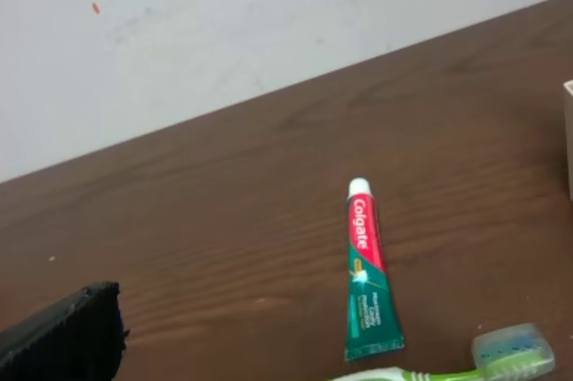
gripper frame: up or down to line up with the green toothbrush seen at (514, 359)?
down

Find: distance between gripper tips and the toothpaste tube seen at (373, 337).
about 19.8 cm

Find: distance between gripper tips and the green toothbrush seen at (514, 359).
about 18.1 cm

